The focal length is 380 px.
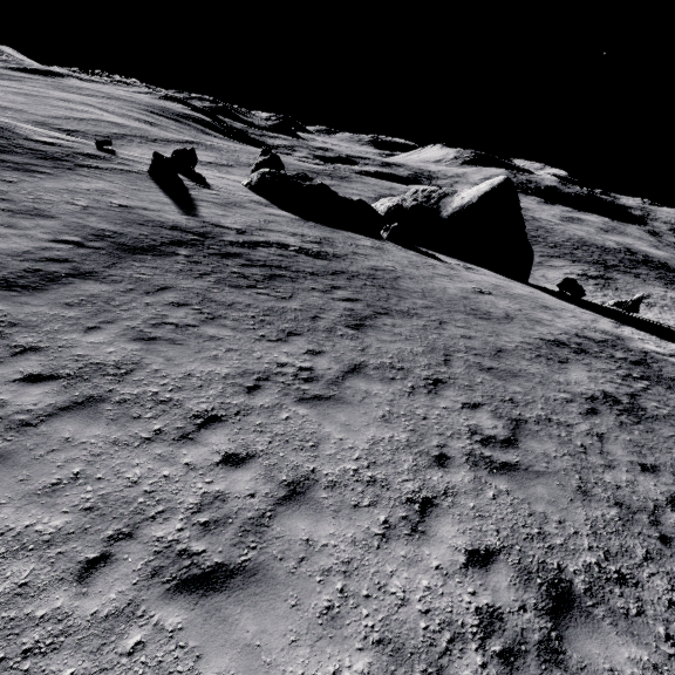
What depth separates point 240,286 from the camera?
1231 cm

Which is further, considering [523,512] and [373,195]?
[373,195]

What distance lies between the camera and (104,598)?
410cm

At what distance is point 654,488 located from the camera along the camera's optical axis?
8060 millimetres

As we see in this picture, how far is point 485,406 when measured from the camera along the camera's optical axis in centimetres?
940

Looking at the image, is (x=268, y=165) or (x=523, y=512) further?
(x=268, y=165)

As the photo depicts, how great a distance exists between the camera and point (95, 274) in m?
10.8

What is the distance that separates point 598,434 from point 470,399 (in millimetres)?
3243

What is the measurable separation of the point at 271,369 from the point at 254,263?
22.5 ft

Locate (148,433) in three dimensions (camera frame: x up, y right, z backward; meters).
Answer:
(-1.64, -3.24, -6.31)

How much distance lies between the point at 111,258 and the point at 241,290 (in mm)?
4273

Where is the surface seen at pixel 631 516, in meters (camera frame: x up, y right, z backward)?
(-3.41, 5.59, -7.16)

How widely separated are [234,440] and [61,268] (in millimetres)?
8270

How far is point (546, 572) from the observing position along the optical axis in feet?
18.6

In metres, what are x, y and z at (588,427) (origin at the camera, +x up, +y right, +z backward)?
(-2.29, 6.38, -9.60)

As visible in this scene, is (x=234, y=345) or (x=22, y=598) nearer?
(x=22, y=598)

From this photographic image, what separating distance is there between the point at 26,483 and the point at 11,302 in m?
5.76

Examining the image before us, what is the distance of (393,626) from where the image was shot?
453cm

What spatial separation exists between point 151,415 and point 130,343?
2.52 meters

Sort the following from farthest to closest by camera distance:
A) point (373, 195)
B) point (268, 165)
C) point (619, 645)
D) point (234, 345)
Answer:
1. point (373, 195)
2. point (268, 165)
3. point (234, 345)
4. point (619, 645)

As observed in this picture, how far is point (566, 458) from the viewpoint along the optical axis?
828 cm

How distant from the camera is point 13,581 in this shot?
4.04 meters

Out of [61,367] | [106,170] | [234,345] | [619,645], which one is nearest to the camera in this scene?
[619,645]
